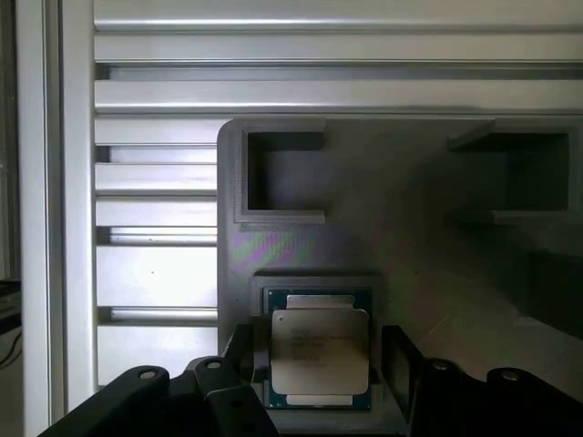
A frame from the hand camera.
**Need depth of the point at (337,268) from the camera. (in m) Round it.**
~0.17 meters.

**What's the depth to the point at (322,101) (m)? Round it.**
~0.17 meters.

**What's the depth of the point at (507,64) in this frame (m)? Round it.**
~0.17 meters.

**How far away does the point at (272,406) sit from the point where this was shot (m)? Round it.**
~0.16 meters.

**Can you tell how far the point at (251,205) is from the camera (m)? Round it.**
~0.14 meters.

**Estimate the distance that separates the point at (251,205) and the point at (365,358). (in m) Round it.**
~0.08 meters.

